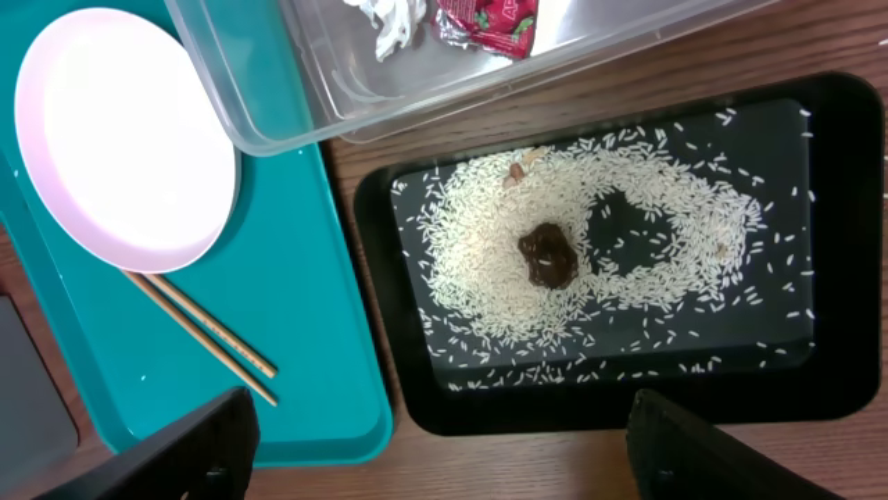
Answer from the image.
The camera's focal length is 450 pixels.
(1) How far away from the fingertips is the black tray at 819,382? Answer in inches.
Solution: ~12 inches
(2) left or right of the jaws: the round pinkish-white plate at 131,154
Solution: Left
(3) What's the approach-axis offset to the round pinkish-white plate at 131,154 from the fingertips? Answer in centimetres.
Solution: ~27 centimetres
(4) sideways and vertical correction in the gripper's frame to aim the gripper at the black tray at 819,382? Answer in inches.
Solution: 9 inches right and 5 inches down
